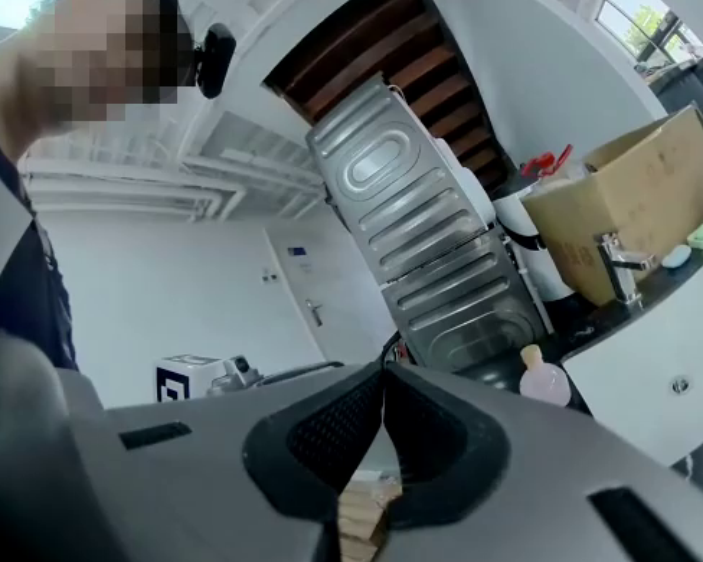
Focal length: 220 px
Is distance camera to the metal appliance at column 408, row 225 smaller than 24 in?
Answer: no
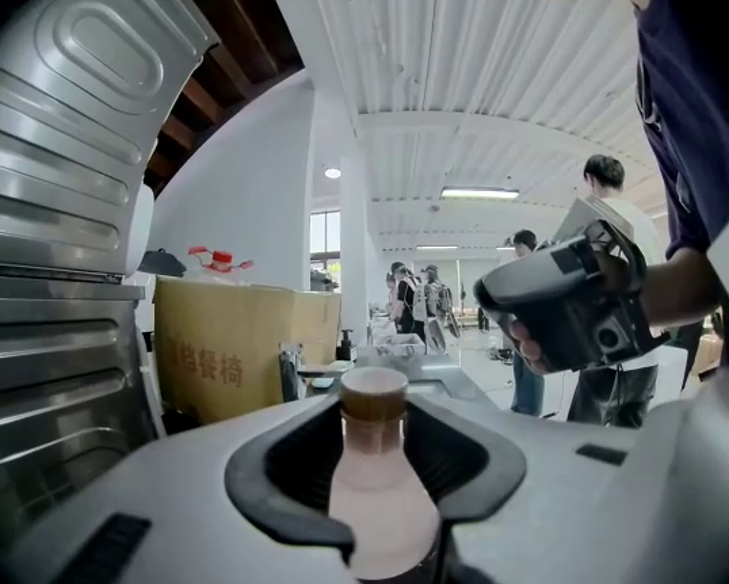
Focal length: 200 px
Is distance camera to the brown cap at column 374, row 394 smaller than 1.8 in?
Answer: no
